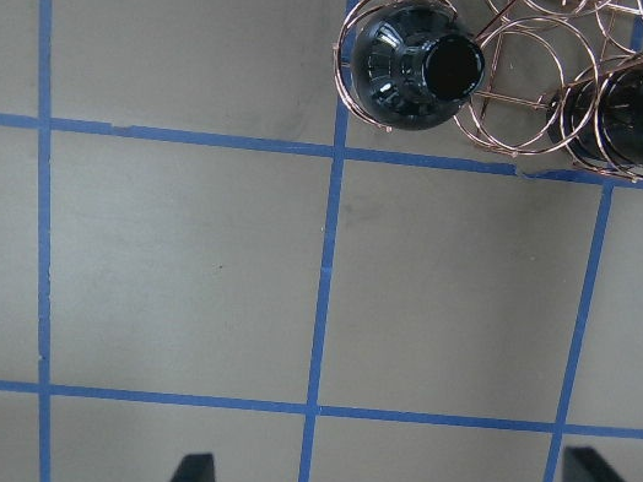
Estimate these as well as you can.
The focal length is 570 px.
in-hand camera vertical offset from the tool axis to the bottle at 417,61	12.7 cm up
the bottle at 417,61 left/right from fingers	1.9 cm to the right
the bottle at 417,61 offset from the jaw tips along pointing direction	8.9 cm
